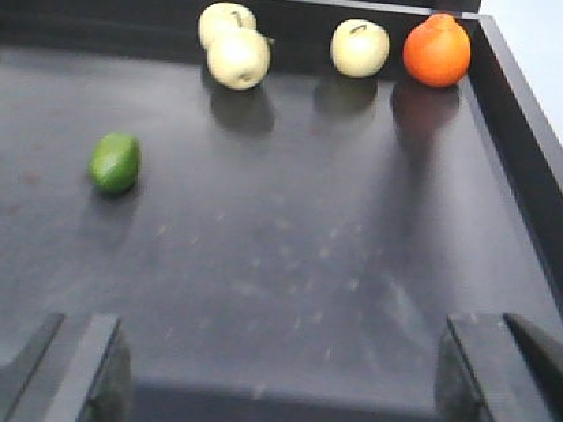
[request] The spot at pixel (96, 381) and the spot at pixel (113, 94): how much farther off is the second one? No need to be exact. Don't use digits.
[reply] seven hundred sixty millimetres
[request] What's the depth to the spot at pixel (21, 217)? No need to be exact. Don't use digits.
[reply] six hundred fifty-three millimetres
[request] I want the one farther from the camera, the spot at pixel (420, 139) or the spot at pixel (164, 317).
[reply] the spot at pixel (420, 139)
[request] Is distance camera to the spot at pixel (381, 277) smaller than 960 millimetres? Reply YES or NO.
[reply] YES
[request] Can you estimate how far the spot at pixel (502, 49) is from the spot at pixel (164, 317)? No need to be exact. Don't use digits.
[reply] six hundred nine millimetres
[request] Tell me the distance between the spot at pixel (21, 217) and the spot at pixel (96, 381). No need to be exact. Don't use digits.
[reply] five hundred ninety-six millimetres
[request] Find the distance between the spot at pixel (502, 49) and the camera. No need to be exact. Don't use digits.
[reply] nine hundred nine millimetres
